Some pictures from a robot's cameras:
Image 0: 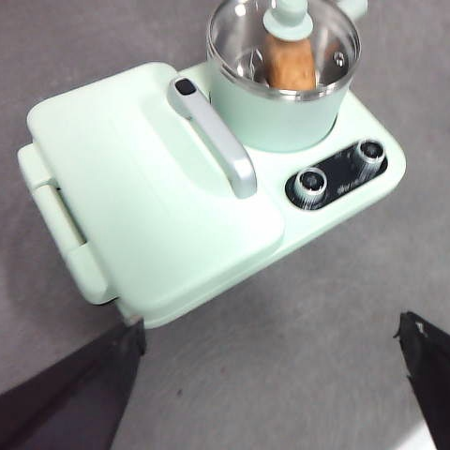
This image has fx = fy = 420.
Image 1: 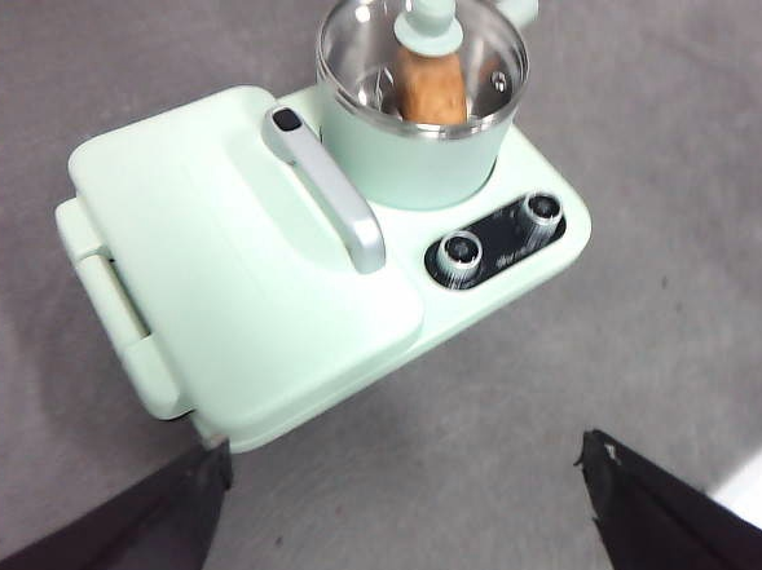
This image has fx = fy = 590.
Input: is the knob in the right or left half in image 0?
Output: right
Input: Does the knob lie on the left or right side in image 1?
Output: right
